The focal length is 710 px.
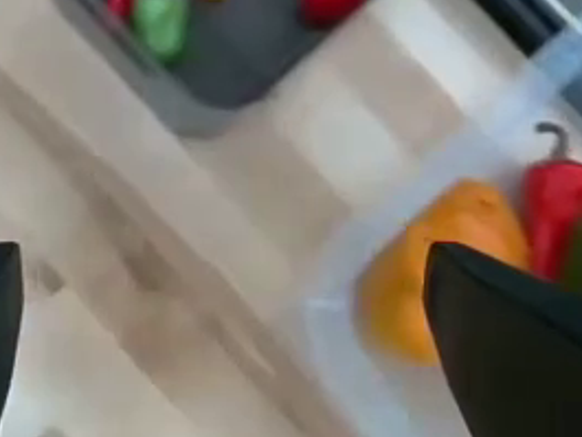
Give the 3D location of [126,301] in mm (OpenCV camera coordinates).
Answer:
(-79, 40, 339)

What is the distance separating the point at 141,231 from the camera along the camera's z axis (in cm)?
34.6

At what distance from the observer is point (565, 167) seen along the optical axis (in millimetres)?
375

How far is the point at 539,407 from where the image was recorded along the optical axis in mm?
88

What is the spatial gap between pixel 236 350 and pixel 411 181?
0.158 meters

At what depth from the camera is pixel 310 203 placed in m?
0.373

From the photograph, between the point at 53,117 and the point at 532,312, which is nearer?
the point at 532,312

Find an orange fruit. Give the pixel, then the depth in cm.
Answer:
[400,282], 32.4 cm

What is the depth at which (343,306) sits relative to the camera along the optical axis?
8.40 inches

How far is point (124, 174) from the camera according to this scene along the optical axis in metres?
0.348

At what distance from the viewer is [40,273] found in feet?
1.082

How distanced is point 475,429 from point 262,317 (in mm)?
259

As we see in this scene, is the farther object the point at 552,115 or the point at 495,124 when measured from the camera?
the point at 552,115

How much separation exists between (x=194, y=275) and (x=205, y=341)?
3.2cm

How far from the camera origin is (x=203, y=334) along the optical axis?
34.7 cm

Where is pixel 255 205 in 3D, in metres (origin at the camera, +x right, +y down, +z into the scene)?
(-0.019, -0.007, 0.365)

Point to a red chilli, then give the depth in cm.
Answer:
(554, 209), 36.8 cm

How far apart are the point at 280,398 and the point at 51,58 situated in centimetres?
20.2

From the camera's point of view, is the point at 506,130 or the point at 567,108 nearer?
the point at 506,130
